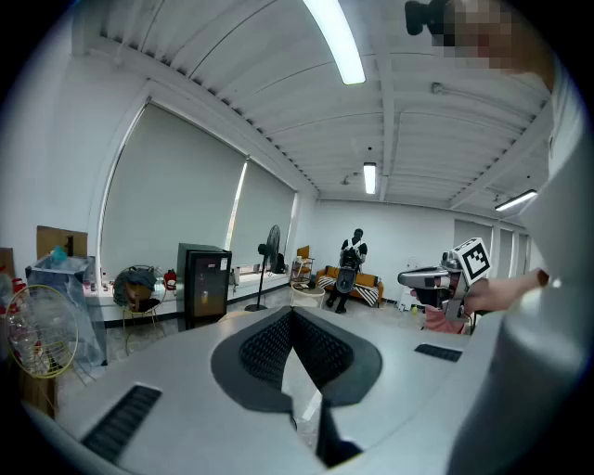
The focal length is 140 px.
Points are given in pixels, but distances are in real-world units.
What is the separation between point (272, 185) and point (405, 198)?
3357 millimetres

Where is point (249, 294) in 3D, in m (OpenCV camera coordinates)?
(-0.829, 1.046, 2.424)

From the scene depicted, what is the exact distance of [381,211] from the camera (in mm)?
3412

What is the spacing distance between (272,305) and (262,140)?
2885 millimetres

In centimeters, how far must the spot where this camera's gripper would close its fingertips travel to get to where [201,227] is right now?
206.6

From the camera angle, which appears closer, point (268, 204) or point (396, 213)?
point (268, 204)

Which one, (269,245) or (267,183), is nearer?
(269,245)

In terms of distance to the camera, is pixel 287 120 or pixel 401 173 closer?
pixel 287 120

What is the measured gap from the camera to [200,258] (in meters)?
0.910

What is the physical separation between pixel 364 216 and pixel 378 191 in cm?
77.1

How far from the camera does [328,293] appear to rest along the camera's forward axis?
333.5 centimetres

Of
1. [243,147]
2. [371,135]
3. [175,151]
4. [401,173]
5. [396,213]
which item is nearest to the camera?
[175,151]

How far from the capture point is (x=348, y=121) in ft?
4.745

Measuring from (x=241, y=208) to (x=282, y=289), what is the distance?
6.851 ft

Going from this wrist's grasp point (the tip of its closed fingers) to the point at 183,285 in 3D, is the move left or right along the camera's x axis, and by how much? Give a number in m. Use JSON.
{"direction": "left", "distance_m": 0.891}

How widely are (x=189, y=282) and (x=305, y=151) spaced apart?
2.628 metres

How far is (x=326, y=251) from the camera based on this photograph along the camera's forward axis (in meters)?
4.017

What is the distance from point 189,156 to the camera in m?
1.371

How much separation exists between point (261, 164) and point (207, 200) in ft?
4.041

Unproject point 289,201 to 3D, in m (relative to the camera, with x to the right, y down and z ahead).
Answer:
(-0.123, -0.908, 3.415)

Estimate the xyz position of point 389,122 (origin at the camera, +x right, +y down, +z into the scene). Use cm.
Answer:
(107.3, -130.2, 112.6)

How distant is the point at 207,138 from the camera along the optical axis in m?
1.502

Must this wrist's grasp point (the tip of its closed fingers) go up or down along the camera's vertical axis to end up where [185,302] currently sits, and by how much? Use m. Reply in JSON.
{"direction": "down", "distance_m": 0.455}

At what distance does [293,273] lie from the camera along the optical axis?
11.783 ft

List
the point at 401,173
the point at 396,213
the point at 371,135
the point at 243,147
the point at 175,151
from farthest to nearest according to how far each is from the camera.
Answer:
1. the point at 396,213
2. the point at 401,173
3. the point at 243,147
4. the point at 371,135
5. the point at 175,151

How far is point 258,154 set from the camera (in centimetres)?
218.4

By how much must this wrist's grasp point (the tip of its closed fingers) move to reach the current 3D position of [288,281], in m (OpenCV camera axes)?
(-0.160, 1.073, 3.417)
